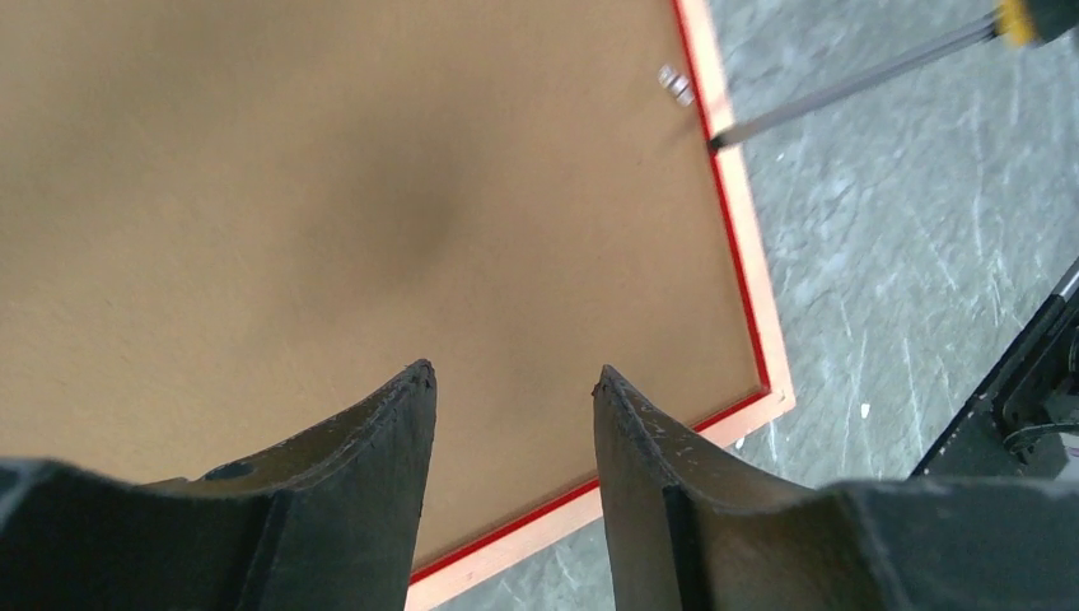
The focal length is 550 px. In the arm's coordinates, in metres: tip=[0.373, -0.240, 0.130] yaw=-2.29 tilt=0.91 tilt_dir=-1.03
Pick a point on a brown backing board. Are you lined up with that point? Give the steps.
Brown backing board: at (335, 190)
Where the gripper would land if lowered straight down: (440, 339)
Offset right in the image ≈ -0.045 m
Offset up in the image ≈ 0.063 m
Image right, in the arm's axes = (cos(yaw), sin(yaw)) = (cos(-2.29), sin(-2.29)) = (-0.659, -0.752)
Image up, in the arm's axes = (-sin(yaw), cos(yaw)) = (0.752, -0.659)
Move = offset right · image right + offset up · image up = -0.045 · (-0.659, -0.752) + 0.063 · (0.752, -0.659) = (0.077, -0.008) m
New position = tip + move = (0.373, -0.240) + (0.077, -0.008) = (0.450, -0.248) m
Distance to move = √(0.077² + (-0.008)²) = 0.077 m
Lined up (within 0.02 m)? 0.077 ≥ 0.02, so no
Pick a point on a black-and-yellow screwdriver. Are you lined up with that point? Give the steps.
Black-and-yellow screwdriver: at (1036, 24)
Where the gripper would land if lowered straight down: (440, 339)
Offset right in the image ≈ 0.133 m
Offset up in the image ≈ 0.096 m
Image right, in the arm's axes = (cos(yaw), sin(yaw)) = (cos(-2.29), sin(-2.29)) = (-0.659, -0.752)
Image up, in the arm's axes = (-sin(yaw), cos(yaw)) = (0.752, -0.659)
Move = offset right · image right + offset up · image up = 0.133 · (-0.659, -0.752) + 0.096 · (0.752, -0.659) = (-0.015, -0.163) m
New position = tip + move = (0.373, -0.240) + (-0.015, -0.163) = (0.358, -0.403) m
Distance to move = √((-0.015)² + (-0.163)²) = 0.164 m
Lined up (within 0.02 m)? 0.164 ≥ 0.02, so no
